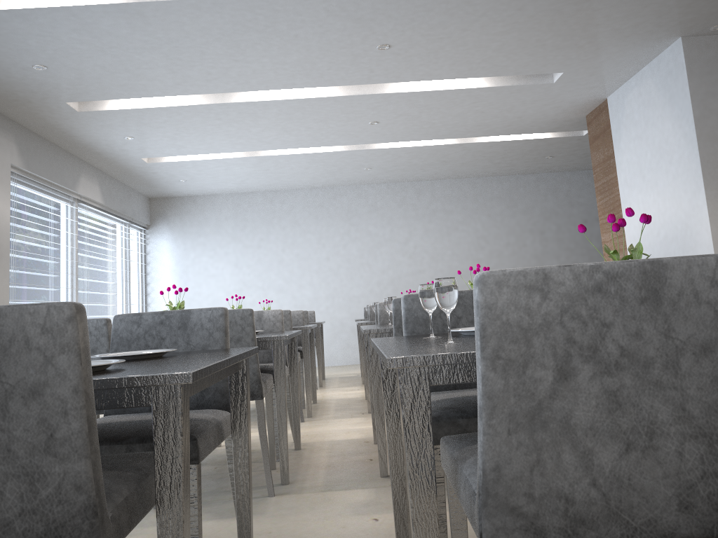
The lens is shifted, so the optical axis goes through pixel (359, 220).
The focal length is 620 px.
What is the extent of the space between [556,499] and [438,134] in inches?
231

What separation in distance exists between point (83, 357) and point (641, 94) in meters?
5.10

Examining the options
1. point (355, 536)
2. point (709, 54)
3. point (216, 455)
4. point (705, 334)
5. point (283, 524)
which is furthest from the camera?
point (709, 54)

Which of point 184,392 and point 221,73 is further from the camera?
point 221,73

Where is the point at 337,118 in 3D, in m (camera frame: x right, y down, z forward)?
(-0.20, -0.95, 5.75)

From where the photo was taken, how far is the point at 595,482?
85 centimetres

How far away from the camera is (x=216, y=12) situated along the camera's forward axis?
3623 millimetres

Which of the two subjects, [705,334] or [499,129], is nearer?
[705,334]

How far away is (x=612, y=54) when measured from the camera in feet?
15.4

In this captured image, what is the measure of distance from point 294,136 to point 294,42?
2.20 meters

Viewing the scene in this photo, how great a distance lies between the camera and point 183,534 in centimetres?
104

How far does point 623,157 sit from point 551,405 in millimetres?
5104

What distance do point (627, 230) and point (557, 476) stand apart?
16.7 feet

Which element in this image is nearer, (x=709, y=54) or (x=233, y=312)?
(x=233, y=312)

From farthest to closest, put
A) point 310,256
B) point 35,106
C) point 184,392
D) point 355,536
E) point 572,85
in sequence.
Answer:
point 310,256 → point 572,85 → point 35,106 → point 355,536 → point 184,392

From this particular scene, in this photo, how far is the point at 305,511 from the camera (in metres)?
2.29

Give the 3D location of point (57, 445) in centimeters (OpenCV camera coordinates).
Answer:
(-44, 33, 90)

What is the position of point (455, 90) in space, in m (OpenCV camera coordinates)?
(0.81, -1.10, 5.22)

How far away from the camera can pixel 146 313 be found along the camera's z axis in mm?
1989

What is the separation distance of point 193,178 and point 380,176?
245 cm

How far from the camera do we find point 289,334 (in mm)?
2799

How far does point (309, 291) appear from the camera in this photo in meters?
8.63

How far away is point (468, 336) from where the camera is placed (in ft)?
5.05
